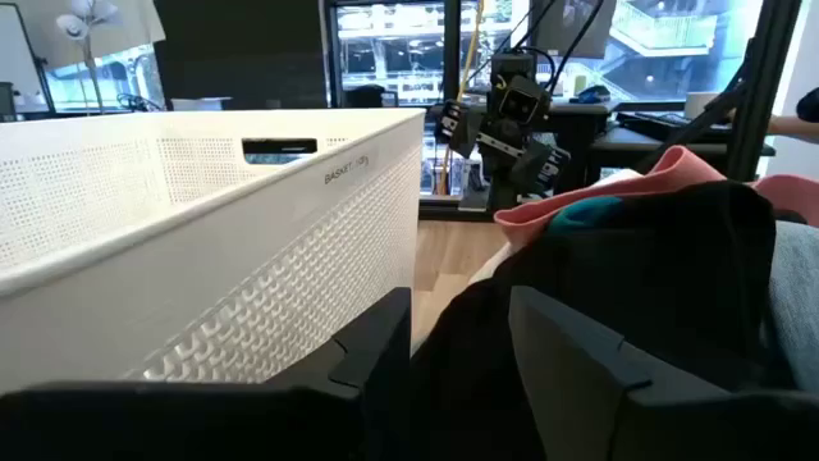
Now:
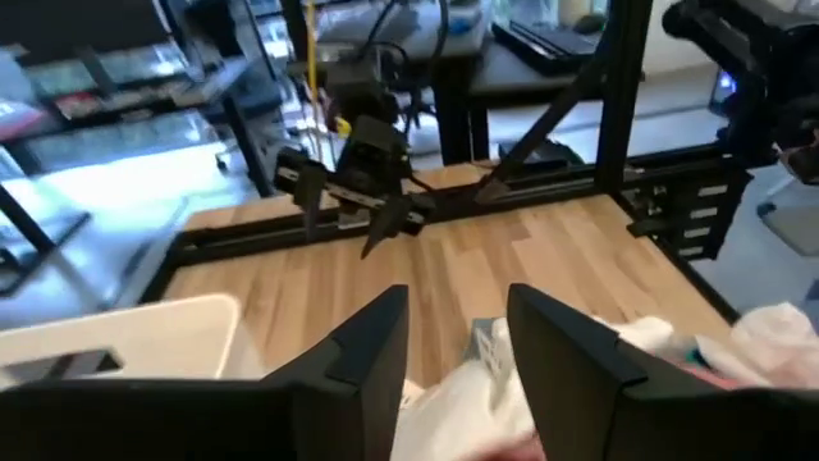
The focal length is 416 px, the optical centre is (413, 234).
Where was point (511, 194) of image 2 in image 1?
hidden
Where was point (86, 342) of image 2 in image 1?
[299, 126]
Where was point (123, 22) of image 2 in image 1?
[300, 92]
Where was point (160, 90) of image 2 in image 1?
hidden
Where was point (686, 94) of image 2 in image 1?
out of view
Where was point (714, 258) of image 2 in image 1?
out of view
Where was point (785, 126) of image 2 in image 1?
out of view
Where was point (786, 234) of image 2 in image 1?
out of view
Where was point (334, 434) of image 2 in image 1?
on the gripper
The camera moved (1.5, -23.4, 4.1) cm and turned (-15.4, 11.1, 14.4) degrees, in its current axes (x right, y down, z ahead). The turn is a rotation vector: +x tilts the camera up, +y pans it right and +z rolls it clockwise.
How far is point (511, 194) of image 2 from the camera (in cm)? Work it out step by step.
Same point in image 1: hidden, so can't triangulate
Estimated depth ≈ 69.0 cm
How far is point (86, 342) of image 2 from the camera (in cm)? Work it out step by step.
Same point in image 1: (299, 126)
Lens distortion: small
Without the rotation = (299, 126) rotated by (15.4, -11.1, -14.4) degrees = (143, 31)
Disparity in y = 31 − 342 = -311 px
Pixels from centre = 31 − 234 = -203 px
Depth = (focal length × move down − pixels from centre × move ahead) ÷ disparity = (416 × (-23.4) − (-203) × 4.1) ÷ (-311) = (-9734.4 − (-832.3)) ÷ (-311) = -8902.1 ÷ (-311) = 28.6 cm
